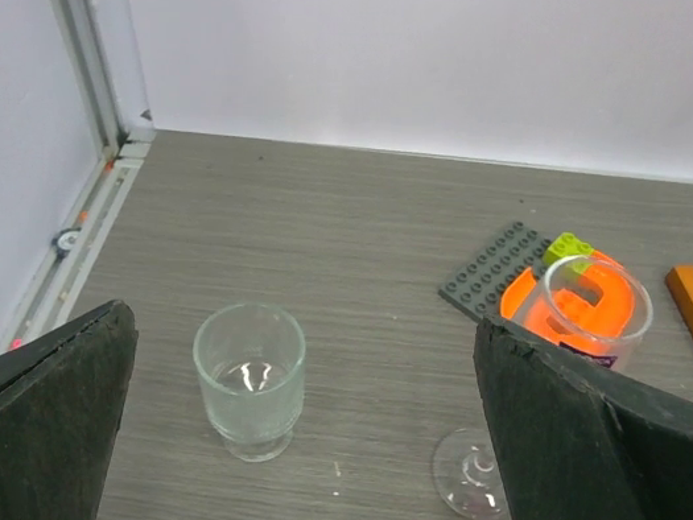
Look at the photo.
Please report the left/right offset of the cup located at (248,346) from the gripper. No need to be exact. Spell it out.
Left by four centimetres

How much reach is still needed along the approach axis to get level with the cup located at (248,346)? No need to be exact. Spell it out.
Twelve centimetres

